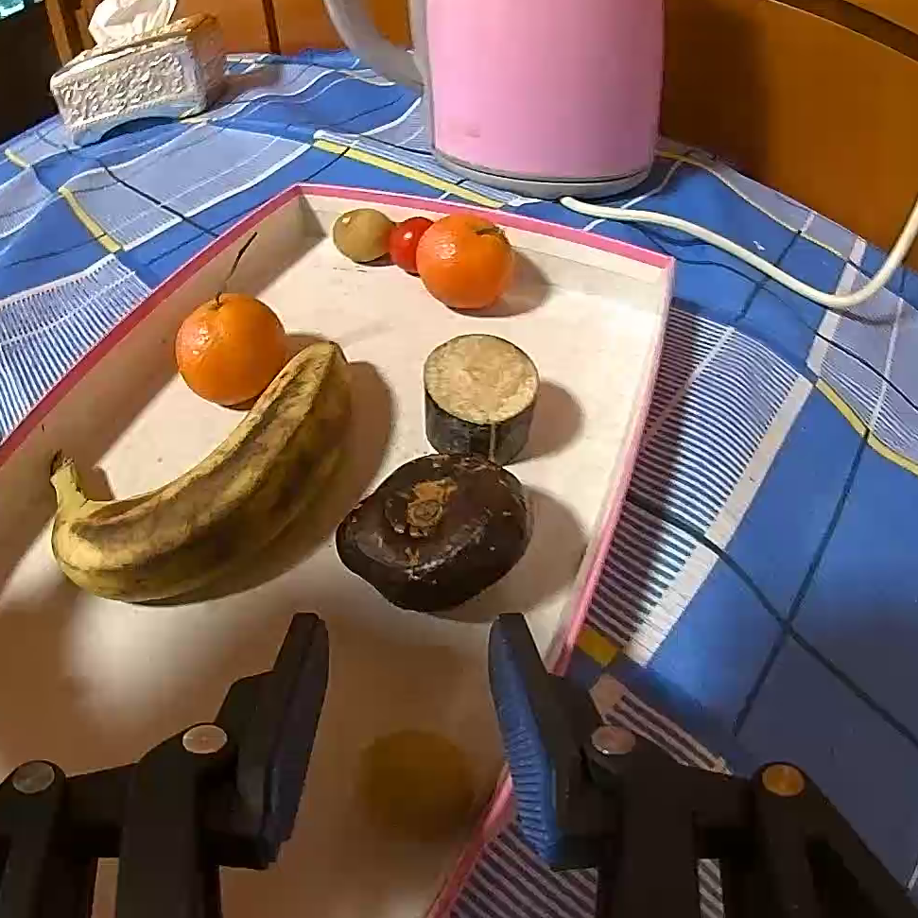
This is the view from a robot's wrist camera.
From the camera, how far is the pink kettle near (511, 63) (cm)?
Around 23.8 centimeters
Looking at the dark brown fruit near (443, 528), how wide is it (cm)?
Around 4.3 centimeters
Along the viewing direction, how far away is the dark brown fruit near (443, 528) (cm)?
Around 13.8 centimeters
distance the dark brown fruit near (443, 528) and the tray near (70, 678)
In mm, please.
Around 121 millimeters
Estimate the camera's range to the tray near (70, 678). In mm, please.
Around 146 millimeters
